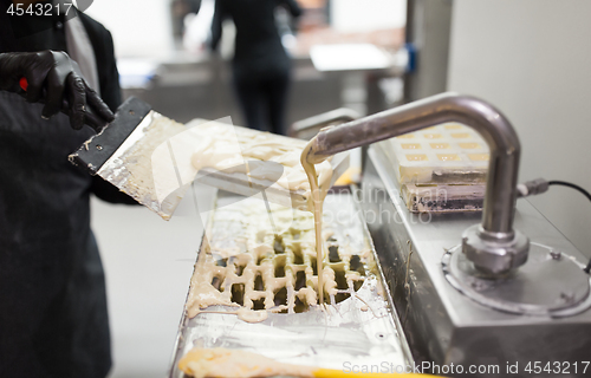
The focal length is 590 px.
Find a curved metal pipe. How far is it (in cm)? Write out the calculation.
Pixel: (500, 167)
Endpoints: (380, 112), (526, 238)
Span in pixels = sqrt((526 - 380)^2 + (238 - 112)^2) = 193 px
Real span: about 27.0 cm
Depth = focal length * real span / span in pixels = 590 * 27.0 / 193 = 82.5 cm
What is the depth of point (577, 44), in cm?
103.0
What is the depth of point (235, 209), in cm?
118.2
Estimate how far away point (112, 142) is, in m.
1.00
